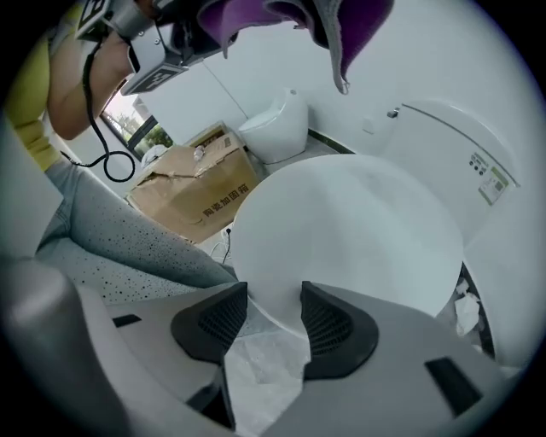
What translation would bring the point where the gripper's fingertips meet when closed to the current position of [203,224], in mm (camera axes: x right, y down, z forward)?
(-485, -23, 727)

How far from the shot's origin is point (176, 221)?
726 millimetres

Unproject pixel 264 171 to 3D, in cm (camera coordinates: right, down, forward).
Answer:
(-8.8, -45.8, 119.1)

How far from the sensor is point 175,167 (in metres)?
0.616

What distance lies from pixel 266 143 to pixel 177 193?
31.65 inches

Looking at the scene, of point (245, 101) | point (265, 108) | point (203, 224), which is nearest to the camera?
point (203, 224)

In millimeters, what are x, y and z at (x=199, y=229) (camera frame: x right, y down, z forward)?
(-536, 68, 846)

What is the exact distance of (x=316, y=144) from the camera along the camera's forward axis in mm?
1187

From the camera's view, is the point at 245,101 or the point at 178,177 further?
the point at 245,101

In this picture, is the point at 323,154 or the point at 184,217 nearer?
the point at 184,217

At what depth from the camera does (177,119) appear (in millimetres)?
1021

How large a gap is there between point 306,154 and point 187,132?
1.384 metres

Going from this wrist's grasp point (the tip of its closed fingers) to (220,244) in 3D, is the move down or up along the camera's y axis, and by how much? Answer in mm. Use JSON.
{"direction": "down", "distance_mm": 122}

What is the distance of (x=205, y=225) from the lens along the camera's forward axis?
0.848 meters

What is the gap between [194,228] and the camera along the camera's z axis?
0.828m

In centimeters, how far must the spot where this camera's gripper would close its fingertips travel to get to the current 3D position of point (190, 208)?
80.9

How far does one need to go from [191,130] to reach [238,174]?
117.4 centimetres

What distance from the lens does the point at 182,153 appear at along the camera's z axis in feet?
2.510

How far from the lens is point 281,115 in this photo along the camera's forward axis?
0.846 m

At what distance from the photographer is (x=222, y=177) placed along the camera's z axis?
68.4 cm

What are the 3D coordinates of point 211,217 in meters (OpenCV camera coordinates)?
(-0.427, -0.017, 0.825)

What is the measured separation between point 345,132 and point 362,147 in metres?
0.194

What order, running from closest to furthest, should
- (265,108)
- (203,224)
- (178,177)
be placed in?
(178,177) → (203,224) → (265,108)

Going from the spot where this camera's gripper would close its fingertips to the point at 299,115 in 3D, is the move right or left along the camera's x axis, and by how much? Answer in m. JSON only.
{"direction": "right", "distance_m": 0.210}

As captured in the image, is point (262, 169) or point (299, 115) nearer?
point (299, 115)

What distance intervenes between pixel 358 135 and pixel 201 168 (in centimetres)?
103.9

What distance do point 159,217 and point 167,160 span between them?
357 millimetres
